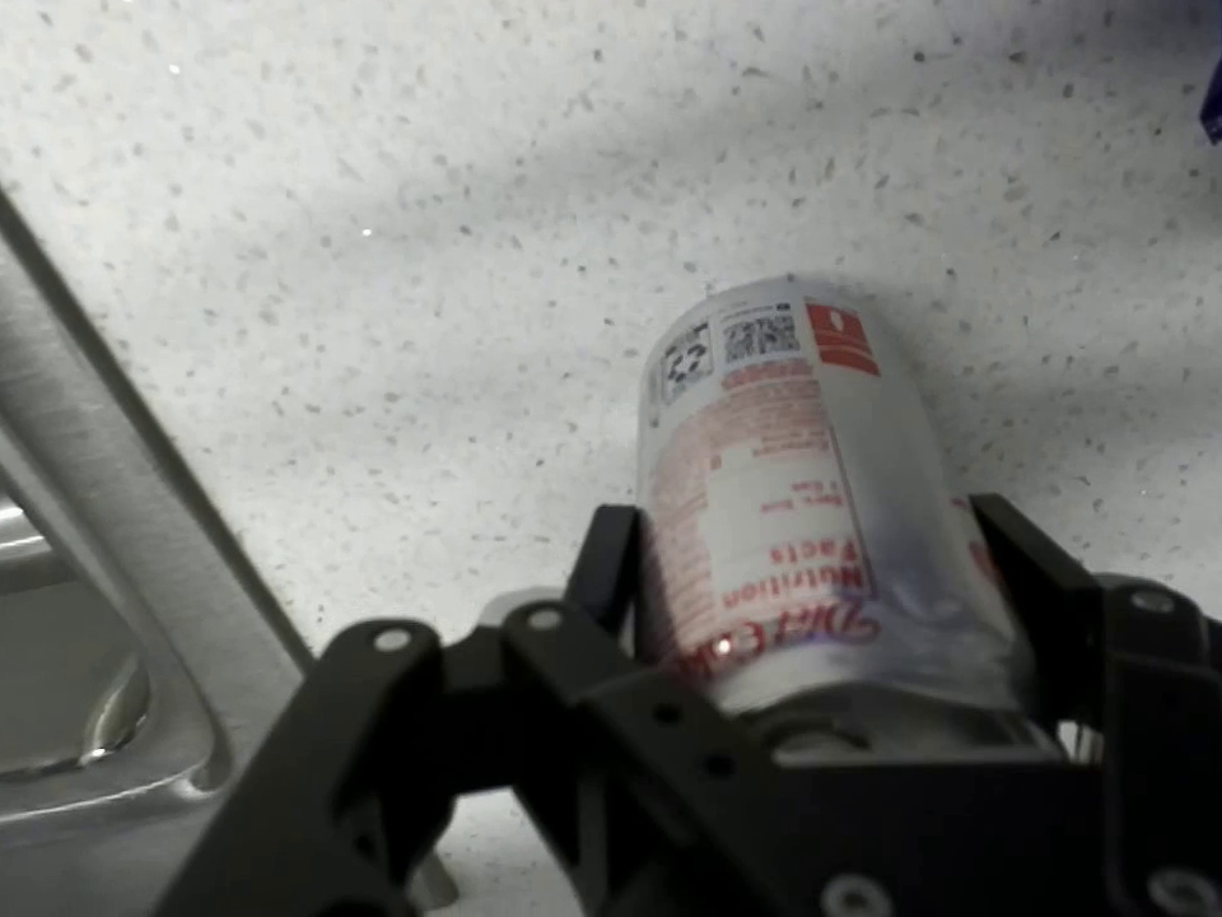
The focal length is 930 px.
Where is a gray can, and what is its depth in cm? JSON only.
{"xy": [770, 471], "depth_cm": 14.4}
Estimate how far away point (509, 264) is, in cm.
19.0
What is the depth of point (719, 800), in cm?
8.0
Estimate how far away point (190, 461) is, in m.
0.22
